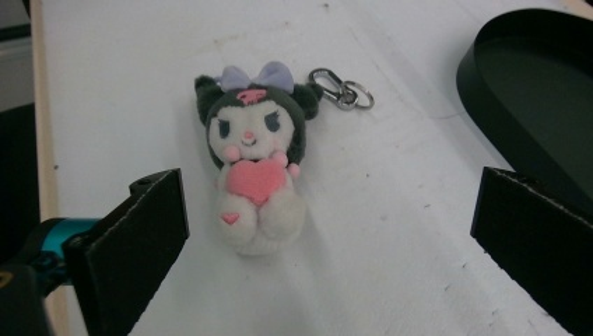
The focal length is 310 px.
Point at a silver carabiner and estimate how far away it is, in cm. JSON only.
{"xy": [344, 97], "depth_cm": 24.5}
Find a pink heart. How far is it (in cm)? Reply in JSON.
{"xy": [256, 178], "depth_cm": 15.5}
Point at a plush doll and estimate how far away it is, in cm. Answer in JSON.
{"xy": [253, 111], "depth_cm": 17.1}
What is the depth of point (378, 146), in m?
0.23
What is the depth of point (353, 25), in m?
0.29
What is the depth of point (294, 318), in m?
0.17
